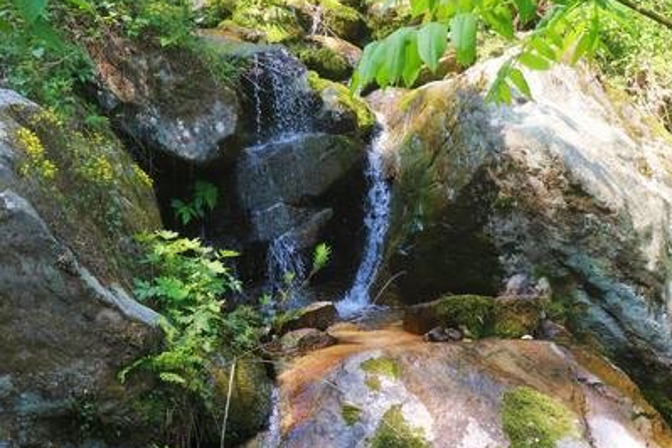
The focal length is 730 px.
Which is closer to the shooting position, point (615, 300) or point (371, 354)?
point (371, 354)

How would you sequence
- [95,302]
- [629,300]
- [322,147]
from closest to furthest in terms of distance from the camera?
[95,302], [629,300], [322,147]

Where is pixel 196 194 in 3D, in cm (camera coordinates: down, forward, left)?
(-30, 724, 140)

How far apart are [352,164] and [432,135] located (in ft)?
3.12

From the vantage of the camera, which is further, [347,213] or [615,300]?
[347,213]

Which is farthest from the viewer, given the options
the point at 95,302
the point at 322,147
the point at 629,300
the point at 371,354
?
the point at 322,147

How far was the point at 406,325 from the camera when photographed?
6.49 m

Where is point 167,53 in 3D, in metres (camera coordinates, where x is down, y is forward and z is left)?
(-1.68, 7.08, 1.65)

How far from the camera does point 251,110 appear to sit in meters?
7.95

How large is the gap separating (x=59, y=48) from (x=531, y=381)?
4.47 m

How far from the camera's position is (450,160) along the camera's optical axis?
288 inches

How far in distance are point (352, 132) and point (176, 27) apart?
7.78ft

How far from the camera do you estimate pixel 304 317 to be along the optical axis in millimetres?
6374

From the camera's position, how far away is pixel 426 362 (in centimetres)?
532

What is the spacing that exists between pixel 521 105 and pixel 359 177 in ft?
6.34

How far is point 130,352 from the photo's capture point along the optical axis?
4395 mm

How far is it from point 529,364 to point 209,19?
6.06m

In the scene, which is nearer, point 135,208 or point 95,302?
point 95,302

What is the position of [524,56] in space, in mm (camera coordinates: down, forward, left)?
(-358, 1617, -400)

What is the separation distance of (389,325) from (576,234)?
1847mm

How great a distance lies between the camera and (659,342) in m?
6.53

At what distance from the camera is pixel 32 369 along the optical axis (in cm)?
410

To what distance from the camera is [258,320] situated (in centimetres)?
608
